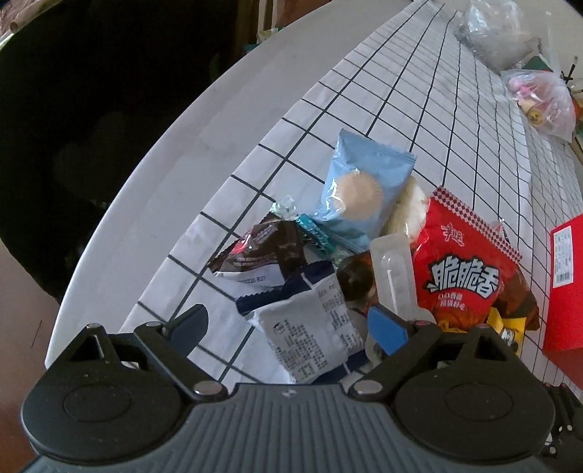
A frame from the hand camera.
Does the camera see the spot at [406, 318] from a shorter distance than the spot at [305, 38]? Yes.
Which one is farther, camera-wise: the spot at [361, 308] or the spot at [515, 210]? spot at [515, 210]
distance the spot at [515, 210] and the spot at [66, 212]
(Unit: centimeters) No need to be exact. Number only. 72
